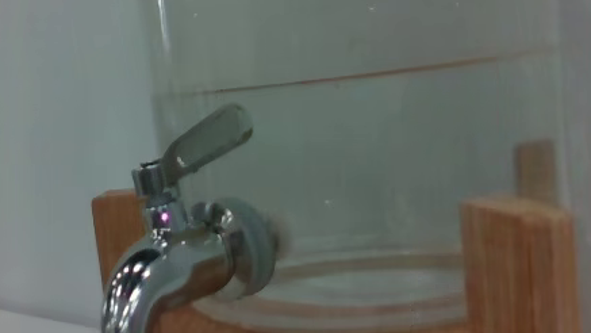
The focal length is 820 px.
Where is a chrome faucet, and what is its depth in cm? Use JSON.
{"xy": [171, 272], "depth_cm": 24.3}
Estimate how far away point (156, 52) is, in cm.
28.6
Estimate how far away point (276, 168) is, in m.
0.259
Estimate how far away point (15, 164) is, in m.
0.665
